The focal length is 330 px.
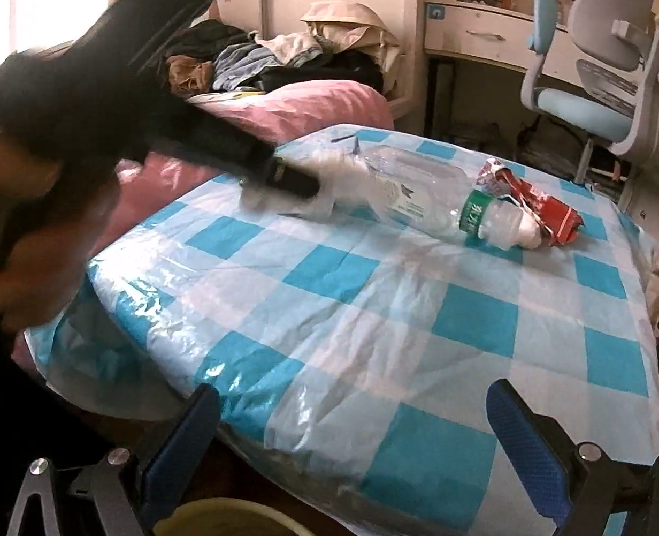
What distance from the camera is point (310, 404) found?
160 mm

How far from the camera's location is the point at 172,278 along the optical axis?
0.800 ft

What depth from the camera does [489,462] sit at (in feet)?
0.41

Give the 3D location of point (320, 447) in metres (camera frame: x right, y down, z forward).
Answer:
(-0.006, 0.086, 0.142)

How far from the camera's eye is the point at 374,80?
89.4 centimetres

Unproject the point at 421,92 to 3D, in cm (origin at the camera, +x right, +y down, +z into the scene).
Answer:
(33.0, -66.3, 107.7)

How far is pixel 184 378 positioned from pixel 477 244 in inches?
10.18

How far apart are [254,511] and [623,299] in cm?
40.1

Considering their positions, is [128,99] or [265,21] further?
[265,21]

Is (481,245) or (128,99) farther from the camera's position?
(481,245)

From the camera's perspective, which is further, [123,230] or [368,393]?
[123,230]

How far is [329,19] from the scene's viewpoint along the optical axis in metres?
0.85

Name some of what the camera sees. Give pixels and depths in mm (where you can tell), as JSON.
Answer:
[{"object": "crumpled red wrapper", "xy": [541, 202], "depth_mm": 308}, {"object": "blue-grey chair", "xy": [611, 90]}, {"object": "clear plastic bottle", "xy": [423, 197]}, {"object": "tissue", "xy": [341, 170]}, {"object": "pink bed", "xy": [300, 100], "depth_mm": 591}]

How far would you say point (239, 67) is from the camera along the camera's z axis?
908mm

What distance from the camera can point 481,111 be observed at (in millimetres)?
1364

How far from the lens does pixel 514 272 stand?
244 mm

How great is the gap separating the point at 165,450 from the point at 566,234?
0.35 m

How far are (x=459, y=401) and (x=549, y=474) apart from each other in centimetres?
10.3
